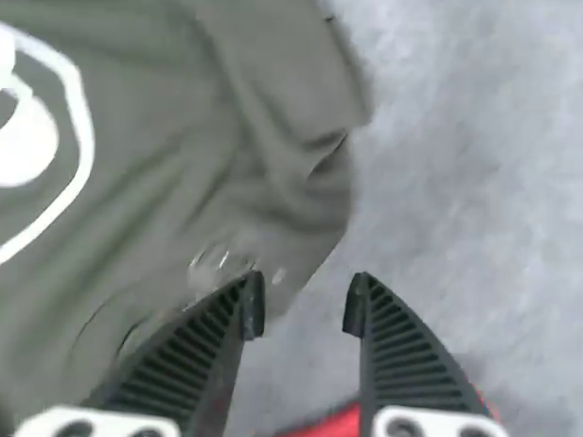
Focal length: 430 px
The camera depth at the point at <243, 70> is 19.6 cm.
The camera depth at the point at <233, 217> is 21.2 cm.
The camera depth at the point at <96, 62> is 18.9 cm.
The camera depth at the point at <494, 390> is 26.8 cm.
The camera depth at the point at <446, 409> is 8.1 cm.
The camera depth at the point at <199, 8> is 18.8 cm.
The point at <136, 16> is at a depth of 18.9 cm.
The distance from the point at <446, 409> to the point at <96, 62> is 18.9 cm.
